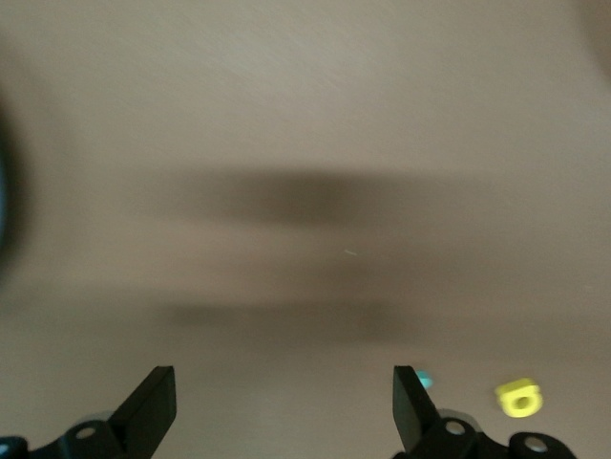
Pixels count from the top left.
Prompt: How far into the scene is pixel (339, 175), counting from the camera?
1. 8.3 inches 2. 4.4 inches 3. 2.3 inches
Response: 1

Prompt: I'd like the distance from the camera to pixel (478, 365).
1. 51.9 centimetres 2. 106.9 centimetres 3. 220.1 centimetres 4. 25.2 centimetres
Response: 4

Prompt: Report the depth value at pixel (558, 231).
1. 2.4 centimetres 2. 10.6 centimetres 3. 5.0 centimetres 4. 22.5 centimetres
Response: 4

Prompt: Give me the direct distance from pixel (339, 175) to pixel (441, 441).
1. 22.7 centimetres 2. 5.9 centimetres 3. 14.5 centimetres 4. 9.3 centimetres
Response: 3

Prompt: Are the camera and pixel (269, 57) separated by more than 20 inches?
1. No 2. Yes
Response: 1

